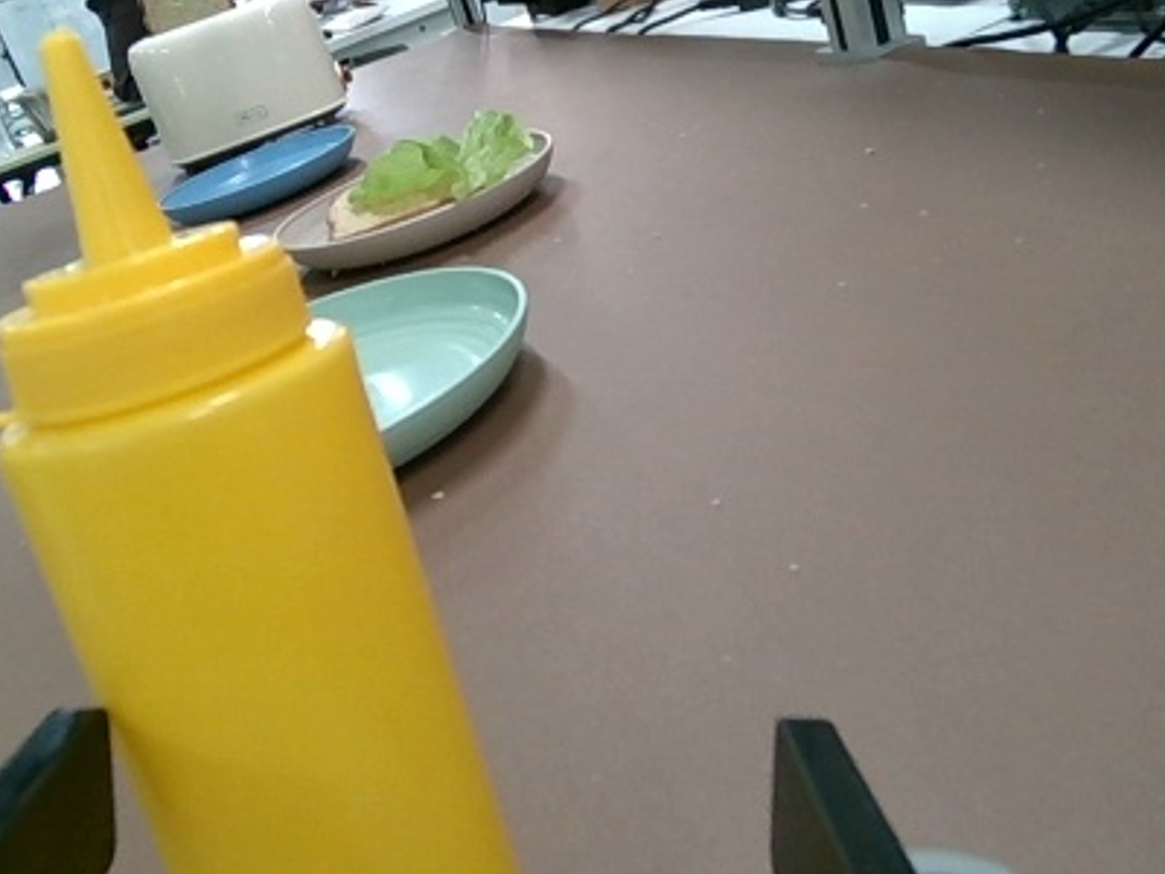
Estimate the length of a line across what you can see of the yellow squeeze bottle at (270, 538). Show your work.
Actual span ≈ 4.1 cm
Edge pixels: (60, 605), (396, 499)
Span in pixels = √((396 - 60)² + (605 - 499)²) = 352 px
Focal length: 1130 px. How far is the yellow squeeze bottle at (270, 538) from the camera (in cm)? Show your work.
Distance from the camera = focal length · actual span / span in pixels = 1130 · 4.1 / 352 = 13.2 cm
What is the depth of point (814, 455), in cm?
34.0
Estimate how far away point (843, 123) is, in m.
0.66
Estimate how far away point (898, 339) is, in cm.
39.0
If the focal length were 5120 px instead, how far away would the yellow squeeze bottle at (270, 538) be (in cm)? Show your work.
Distance from the camera = focal length · actual span / span in pixels = 5120 · 4.1 / 352 = 59.6 cm
